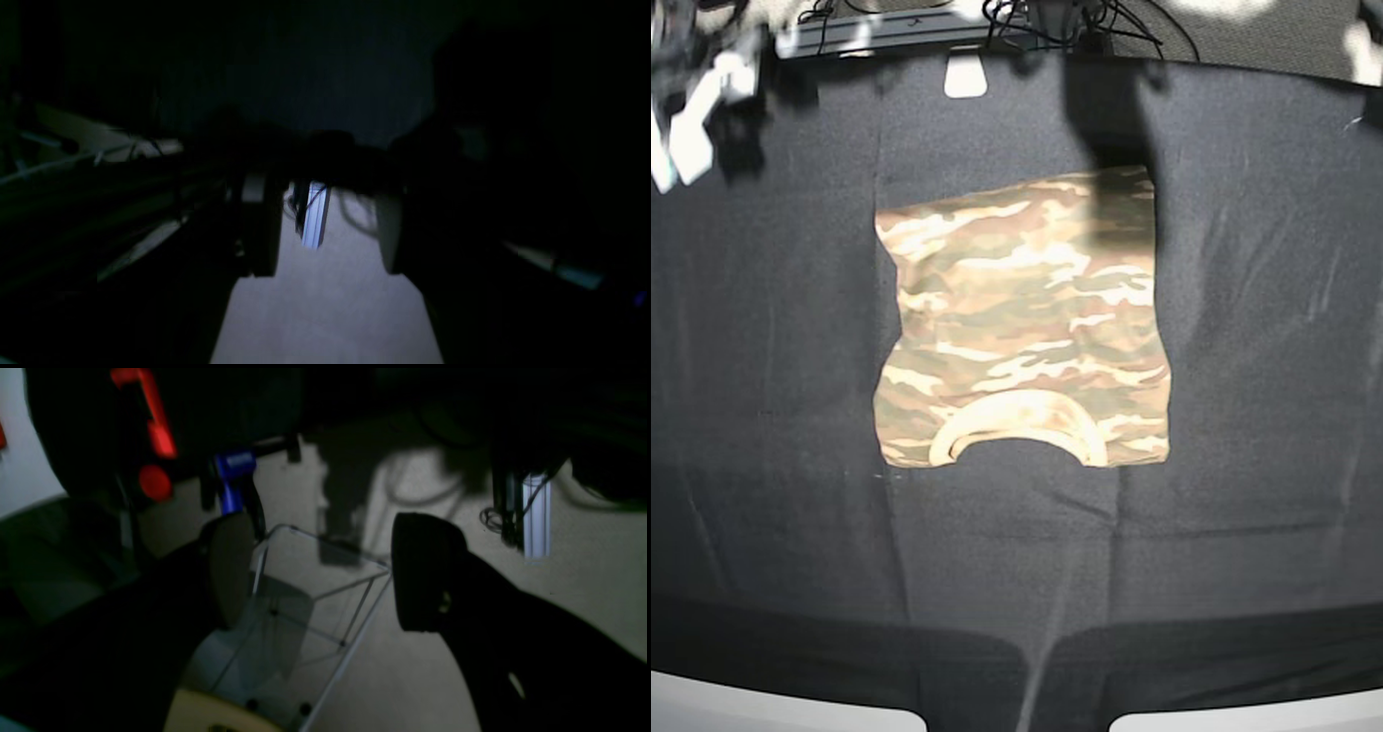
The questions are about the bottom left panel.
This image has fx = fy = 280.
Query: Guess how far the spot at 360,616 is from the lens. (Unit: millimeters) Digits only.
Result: 977
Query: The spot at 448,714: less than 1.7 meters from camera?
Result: yes
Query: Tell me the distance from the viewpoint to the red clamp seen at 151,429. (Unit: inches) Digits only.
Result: 7.4
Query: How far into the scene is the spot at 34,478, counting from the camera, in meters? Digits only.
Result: 0.265
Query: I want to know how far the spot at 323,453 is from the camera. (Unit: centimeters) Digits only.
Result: 81.0
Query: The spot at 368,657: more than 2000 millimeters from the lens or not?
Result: no
